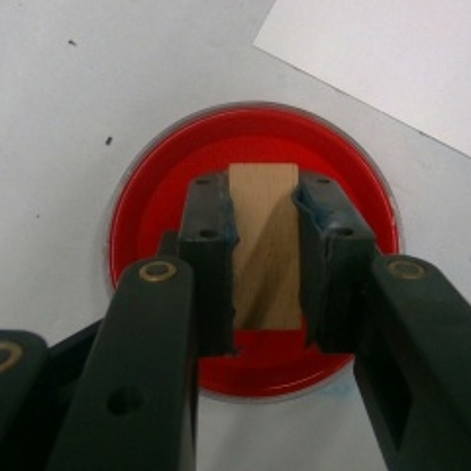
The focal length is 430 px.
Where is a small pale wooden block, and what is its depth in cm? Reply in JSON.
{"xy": [261, 181], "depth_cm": 10.0}
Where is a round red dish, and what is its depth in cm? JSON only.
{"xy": [260, 132], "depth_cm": 11.4}
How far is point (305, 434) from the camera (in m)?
0.12
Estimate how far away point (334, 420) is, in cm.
12.2
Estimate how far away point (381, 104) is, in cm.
12.6
